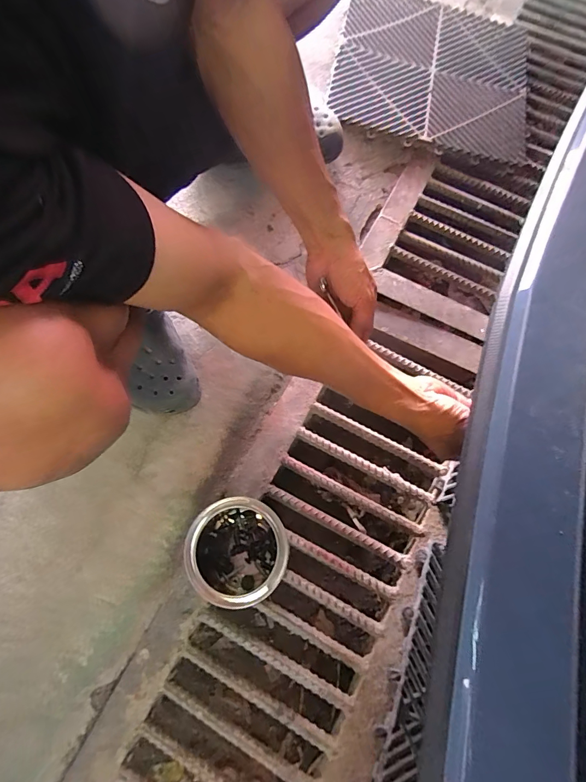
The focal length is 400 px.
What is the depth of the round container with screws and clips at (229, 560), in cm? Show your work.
Edge pixels: (236, 496), (236, 610)
True size ≈ 13.7 cm
Size in pixels = 610 − 496 = 114 px
Depth = focal length × true size ÷ size in pixels = 400 × 13.7 ÷ 114 = 48.1 cm
